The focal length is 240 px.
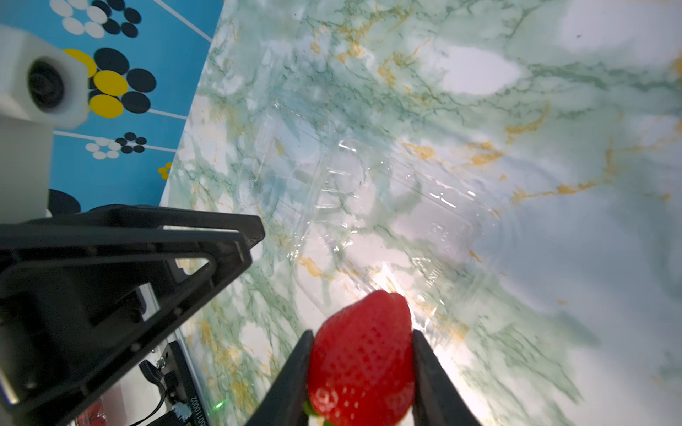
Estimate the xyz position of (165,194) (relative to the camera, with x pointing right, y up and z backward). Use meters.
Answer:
(-0.278, 0.019, -0.349)

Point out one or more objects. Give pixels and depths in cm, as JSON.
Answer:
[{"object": "strawberry", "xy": [361, 354], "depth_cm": 7.0}]

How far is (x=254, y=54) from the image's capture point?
230mm

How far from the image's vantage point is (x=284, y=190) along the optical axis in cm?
20.2

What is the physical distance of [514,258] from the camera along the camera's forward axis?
116mm

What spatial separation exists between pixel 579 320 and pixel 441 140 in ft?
0.329

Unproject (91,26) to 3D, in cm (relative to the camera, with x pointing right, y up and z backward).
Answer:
(-27.7, 17.9, -25.1)

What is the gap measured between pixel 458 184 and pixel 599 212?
0.057m

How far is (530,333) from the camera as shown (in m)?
0.113

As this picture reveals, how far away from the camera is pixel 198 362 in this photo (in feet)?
0.979

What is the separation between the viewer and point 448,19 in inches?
5.25

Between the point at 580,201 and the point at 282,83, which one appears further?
the point at 282,83

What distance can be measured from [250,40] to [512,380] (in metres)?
0.317

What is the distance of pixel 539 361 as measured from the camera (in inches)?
4.38

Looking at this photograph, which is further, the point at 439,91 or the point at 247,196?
the point at 247,196

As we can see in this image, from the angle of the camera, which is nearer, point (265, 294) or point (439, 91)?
point (439, 91)

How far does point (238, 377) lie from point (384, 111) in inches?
11.14

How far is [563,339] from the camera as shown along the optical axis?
107 mm
